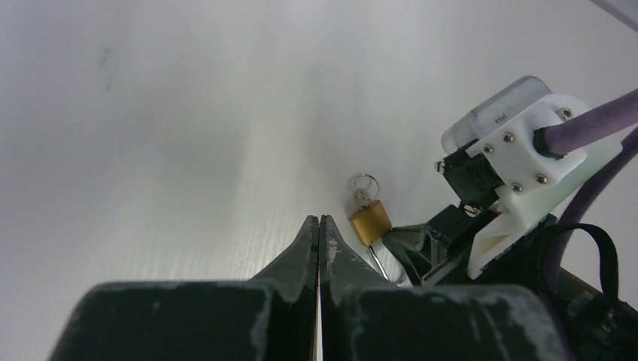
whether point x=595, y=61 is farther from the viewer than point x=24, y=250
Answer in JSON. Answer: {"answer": true}
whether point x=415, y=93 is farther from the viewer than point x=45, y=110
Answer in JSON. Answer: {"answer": true}
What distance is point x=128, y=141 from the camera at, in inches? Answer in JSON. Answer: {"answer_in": 8.1}
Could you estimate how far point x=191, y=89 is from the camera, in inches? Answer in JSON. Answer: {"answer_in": 8.7}
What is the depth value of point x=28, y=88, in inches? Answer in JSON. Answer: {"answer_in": 7.4}
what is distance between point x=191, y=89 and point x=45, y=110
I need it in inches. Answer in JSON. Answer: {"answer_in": 3.3}
